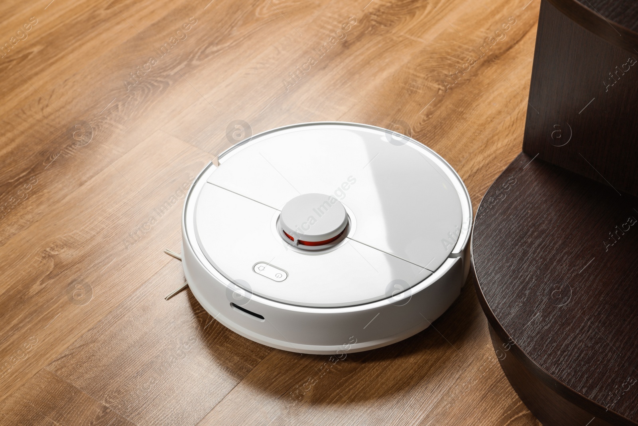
**will need to grip the white robotic vacuum, how wide is it
A: 58.1 cm
B: 35.0 cm
C: 21.1 cm**
B

